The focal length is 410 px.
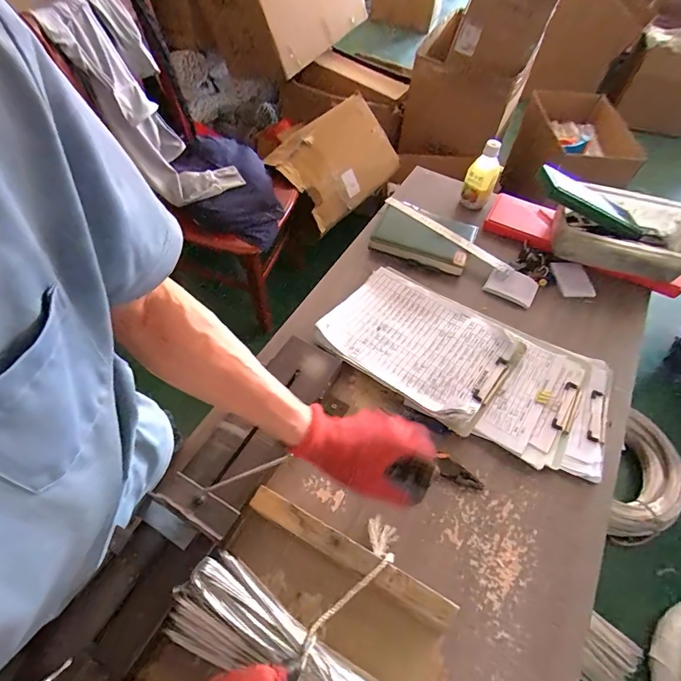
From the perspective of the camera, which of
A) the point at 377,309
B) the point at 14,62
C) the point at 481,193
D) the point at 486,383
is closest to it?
the point at 14,62

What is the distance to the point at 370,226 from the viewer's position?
35.02 inches

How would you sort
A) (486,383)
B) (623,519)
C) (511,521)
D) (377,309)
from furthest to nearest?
(623,519), (377,309), (486,383), (511,521)

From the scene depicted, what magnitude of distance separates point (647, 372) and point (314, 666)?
1.412 metres

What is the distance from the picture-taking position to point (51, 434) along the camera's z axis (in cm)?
25.2

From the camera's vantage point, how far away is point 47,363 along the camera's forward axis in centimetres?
23.1

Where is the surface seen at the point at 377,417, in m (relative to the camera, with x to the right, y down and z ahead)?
(0.040, 0.084, 0.443)

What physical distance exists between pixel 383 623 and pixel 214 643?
0.629ft

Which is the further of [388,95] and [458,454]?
[388,95]

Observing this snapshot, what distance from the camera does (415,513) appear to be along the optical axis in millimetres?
580

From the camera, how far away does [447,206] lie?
3.226ft

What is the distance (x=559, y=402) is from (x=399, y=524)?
1.056ft

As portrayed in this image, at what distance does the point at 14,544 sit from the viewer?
0.833 ft

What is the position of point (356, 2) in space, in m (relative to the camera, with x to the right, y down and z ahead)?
(0.083, -1.753, 2.124)

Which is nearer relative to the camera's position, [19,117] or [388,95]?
[19,117]

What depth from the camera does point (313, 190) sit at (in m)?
1.311

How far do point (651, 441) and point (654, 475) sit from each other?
0.291 feet

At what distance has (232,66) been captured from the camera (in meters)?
1.798

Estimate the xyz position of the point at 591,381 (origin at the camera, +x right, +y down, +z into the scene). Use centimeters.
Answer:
(41.5, 6.7, 67.7)

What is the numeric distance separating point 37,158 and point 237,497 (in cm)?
44.8

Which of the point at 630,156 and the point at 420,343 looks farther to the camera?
the point at 630,156

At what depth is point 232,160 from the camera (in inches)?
50.84

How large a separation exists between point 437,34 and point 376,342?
1.750 meters
